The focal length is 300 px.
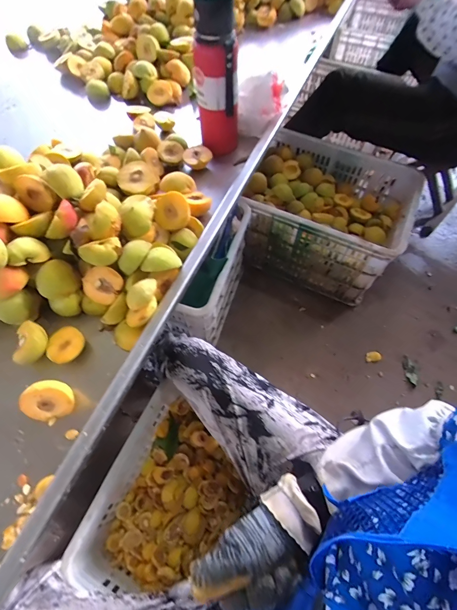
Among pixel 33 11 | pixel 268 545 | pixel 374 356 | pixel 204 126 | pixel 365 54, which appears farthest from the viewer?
pixel 365 54

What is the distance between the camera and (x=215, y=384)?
1.471 ft

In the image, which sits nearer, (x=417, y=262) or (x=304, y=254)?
(x=304, y=254)

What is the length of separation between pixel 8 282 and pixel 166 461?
43.1 centimetres

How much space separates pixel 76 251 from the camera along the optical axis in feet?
1.507

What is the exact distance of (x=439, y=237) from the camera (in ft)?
3.772

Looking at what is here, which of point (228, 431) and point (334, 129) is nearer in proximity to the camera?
point (228, 431)

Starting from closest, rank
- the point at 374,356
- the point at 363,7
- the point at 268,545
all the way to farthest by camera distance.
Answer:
the point at 268,545 < the point at 374,356 < the point at 363,7

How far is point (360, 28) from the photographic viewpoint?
4.919ft

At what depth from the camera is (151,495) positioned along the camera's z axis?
0.589 m

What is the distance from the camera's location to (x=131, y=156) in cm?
64.5

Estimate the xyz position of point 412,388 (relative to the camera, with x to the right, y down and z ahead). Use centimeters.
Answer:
(52.4, 23.6, 85.5)

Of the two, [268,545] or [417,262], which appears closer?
[268,545]

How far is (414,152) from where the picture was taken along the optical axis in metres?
0.970

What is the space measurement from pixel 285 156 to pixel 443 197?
0.737 metres

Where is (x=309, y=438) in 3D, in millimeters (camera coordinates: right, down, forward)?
(118, 195, 437)

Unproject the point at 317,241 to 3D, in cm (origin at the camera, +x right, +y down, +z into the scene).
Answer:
(24.8, -17.8, 83.6)

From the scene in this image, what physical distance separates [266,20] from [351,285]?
0.945m

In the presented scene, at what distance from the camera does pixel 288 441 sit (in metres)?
0.431

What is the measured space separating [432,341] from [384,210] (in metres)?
0.440

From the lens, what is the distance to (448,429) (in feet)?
1.000

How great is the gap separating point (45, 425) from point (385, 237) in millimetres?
985

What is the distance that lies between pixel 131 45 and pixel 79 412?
97.6 cm
